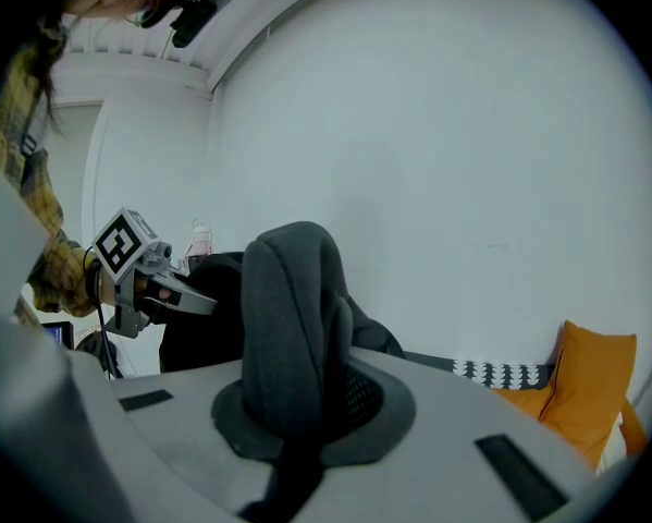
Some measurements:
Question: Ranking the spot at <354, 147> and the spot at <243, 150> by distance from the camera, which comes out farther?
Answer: The spot at <243, 150>.

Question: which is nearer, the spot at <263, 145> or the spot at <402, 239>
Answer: The spot at <402, 239>.

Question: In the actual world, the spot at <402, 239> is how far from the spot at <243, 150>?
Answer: 110.0 cm.

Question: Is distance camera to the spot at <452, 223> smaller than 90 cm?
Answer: Yes.

